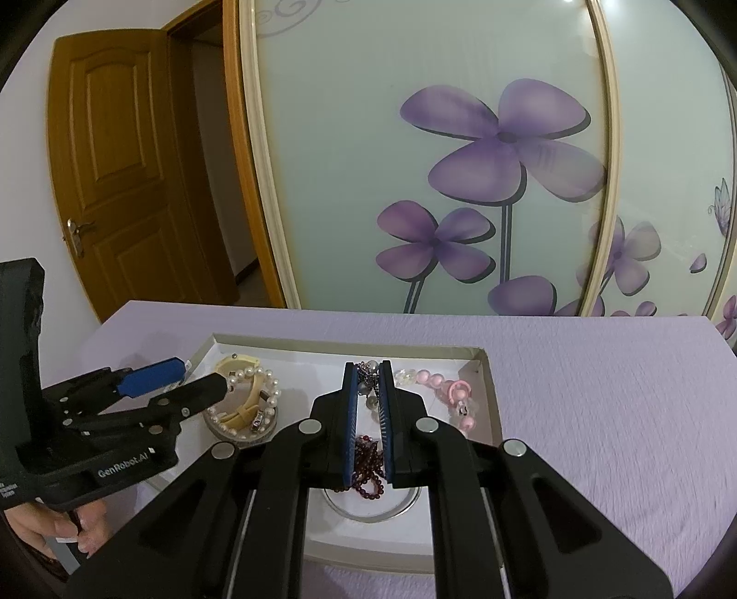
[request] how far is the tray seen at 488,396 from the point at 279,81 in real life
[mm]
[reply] 689 millimeters
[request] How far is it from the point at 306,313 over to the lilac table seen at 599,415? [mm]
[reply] 355 millimeters
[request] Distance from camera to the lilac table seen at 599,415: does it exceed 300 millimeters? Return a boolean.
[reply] false
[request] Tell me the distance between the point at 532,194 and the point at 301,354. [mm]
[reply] 561 millimeters
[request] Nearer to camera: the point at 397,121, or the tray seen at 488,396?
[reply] the tray seen at 488,396
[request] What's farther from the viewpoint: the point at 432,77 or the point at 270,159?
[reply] the point at 270,159
